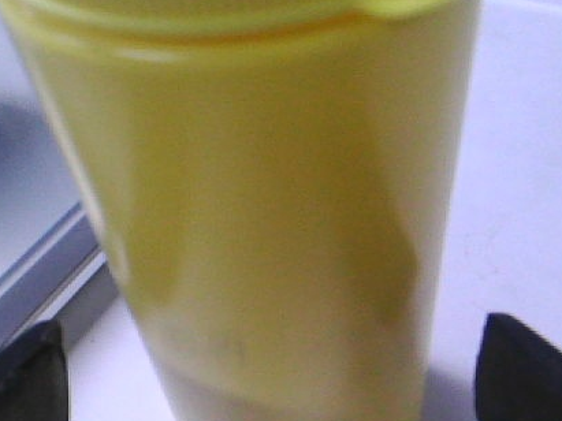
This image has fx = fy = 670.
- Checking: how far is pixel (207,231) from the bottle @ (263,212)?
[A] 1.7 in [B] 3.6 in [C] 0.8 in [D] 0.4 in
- [D] 0.4 in
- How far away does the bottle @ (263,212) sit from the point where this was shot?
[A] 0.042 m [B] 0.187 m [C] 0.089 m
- [C] 0.089 m
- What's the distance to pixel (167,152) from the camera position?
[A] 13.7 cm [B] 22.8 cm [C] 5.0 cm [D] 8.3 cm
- [D] 8.3 cm
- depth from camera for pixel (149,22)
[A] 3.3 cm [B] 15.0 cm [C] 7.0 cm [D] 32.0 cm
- [C] 7.0 cm
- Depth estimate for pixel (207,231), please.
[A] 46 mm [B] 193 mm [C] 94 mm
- [C] 94 mm
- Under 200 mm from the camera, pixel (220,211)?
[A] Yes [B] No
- [A] Yes
